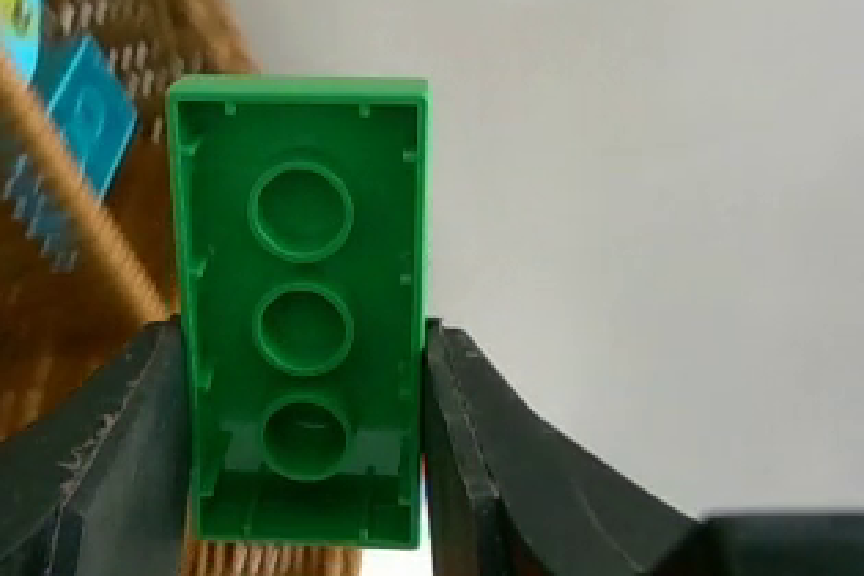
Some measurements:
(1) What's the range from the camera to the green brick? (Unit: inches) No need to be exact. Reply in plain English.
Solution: It's about 5 inches away.
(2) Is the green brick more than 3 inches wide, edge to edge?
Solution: No.
